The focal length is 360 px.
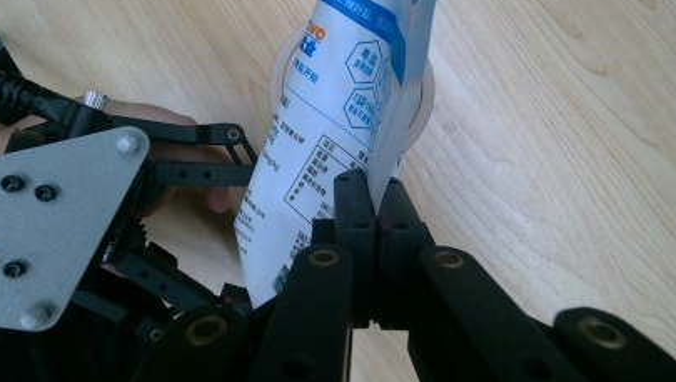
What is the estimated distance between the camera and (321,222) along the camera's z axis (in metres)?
0.095

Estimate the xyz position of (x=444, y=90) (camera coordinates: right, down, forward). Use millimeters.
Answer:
(78, -73, 265)

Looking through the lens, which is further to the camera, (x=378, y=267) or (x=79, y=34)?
(x=79, y=34)

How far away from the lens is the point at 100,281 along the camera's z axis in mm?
154

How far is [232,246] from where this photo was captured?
10.29 inches

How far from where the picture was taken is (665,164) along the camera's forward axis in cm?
26.5

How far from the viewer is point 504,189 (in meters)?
0.264

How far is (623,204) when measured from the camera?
0.868ft

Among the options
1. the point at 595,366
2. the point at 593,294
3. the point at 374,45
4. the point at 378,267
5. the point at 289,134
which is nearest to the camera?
the point at 595,366

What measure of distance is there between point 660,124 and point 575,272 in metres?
0.126

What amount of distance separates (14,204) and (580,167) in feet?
1.034

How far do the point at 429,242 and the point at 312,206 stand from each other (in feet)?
0.194

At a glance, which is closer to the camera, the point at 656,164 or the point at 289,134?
the point at 289,134

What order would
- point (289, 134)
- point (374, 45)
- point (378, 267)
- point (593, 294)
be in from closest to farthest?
point (378, 267) → point (374, 45) → point (289, 134) → point (593, 294)

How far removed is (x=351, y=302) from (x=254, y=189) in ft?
0.294

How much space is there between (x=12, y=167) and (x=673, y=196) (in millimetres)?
374

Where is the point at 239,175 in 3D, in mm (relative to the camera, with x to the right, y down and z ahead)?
(-46, -7, 168)

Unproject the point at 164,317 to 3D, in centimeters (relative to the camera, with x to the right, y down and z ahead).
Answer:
(-8.1, 5.9, 16.8)

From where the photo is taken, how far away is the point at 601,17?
0.268 meters

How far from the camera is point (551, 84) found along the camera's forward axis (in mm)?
266

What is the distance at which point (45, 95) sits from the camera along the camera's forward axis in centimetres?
13.1

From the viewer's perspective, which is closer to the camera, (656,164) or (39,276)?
(39,276)

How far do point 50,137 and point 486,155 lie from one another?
0.253m
